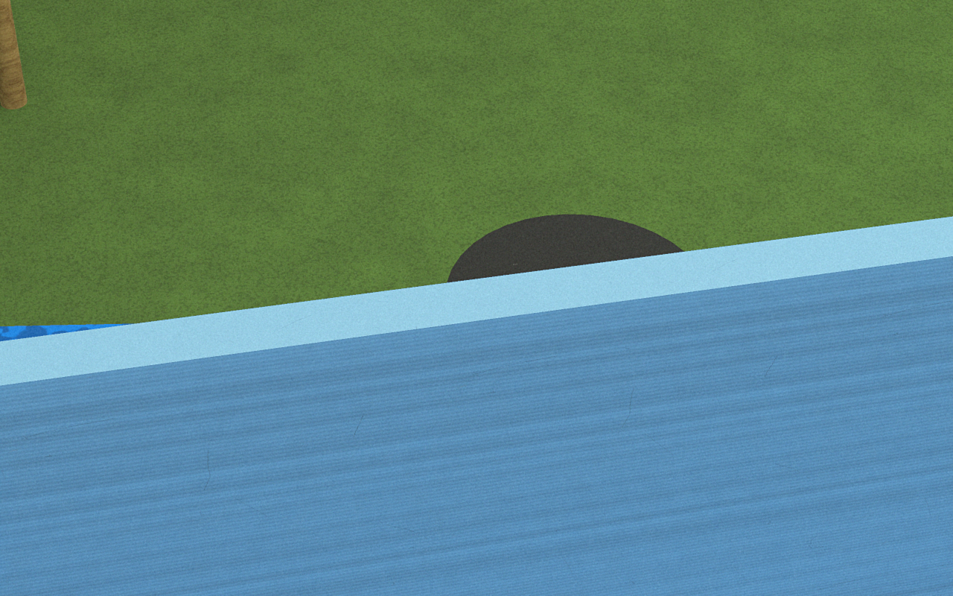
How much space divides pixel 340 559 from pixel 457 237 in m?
1.49

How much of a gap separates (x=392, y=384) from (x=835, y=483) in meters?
0.07

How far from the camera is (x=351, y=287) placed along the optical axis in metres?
1.66

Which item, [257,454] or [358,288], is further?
[358,288]

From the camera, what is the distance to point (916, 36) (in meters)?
2.02

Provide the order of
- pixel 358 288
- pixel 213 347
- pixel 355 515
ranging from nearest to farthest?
pixel 213 347
pixel 355 515
pixel 358 288

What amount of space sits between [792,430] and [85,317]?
4.702 ft

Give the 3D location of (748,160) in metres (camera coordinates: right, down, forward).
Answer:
(0.285, -0.144, 1.830)

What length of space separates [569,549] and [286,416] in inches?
2.03

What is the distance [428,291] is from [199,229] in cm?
152.6

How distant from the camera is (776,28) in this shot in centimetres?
202.8

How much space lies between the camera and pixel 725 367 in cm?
23.0

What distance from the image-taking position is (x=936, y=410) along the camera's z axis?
0.25 meters

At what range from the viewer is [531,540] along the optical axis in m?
0.24

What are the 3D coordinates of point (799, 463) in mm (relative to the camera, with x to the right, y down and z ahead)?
(46, 23, 246)

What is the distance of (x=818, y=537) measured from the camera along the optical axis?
0.26m

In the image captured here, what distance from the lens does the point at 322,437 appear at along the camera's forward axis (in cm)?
22.1

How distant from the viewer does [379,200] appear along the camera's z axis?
5.782ft

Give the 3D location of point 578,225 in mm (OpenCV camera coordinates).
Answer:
(18, -13, 311)

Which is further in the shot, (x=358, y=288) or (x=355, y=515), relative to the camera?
(x=358, y=288)

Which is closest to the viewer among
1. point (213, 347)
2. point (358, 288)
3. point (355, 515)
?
point (213, 347)

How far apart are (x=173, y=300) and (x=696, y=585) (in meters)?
1.42
